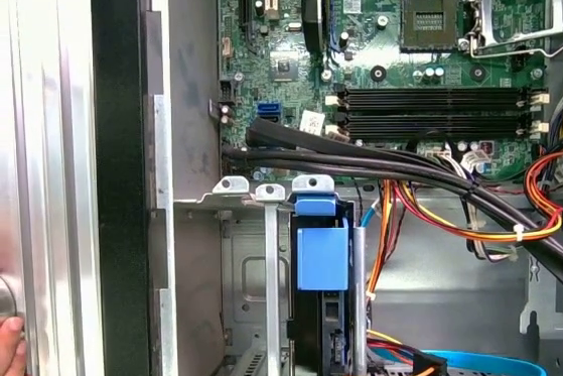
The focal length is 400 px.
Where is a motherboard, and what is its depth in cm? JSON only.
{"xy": [377, 70], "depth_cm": 29.7}
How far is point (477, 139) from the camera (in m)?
0.30
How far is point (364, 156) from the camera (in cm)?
23.7
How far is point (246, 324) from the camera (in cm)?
32.3
